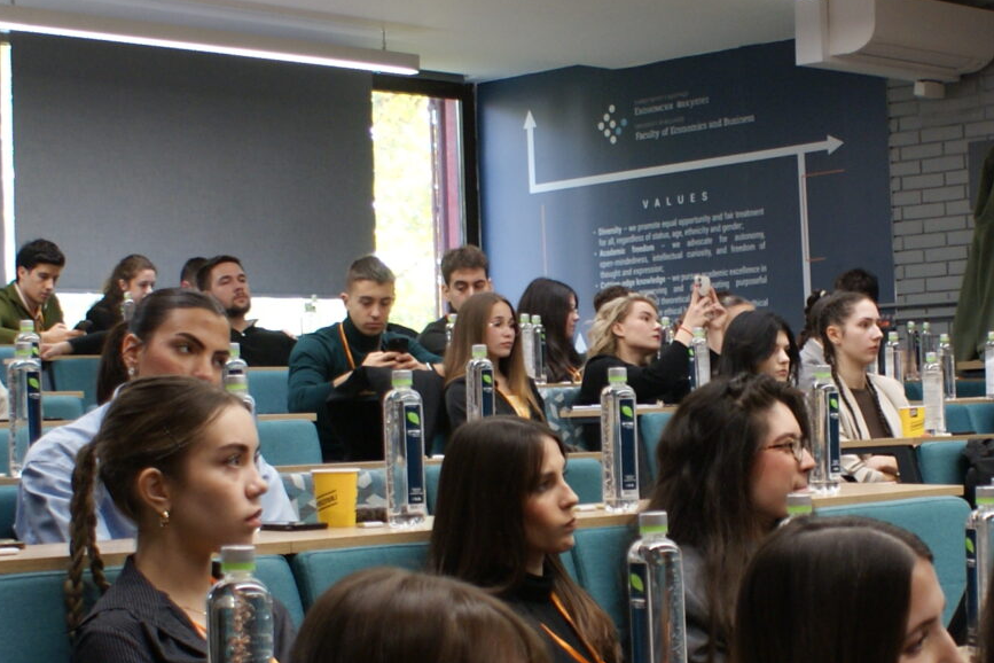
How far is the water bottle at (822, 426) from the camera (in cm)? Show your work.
Edge pixels: (820, 376), (830, 495)
Real span ≈ 23.5 cm
Span in pixels = sqrt((830 - 820)^2 + (495 - 376)^2) = 119 px
Focal length ≈ 2200 px
Depth = focal length * real span / span in pixels = 2200 * 23.5 / 119 = 434.5 cm
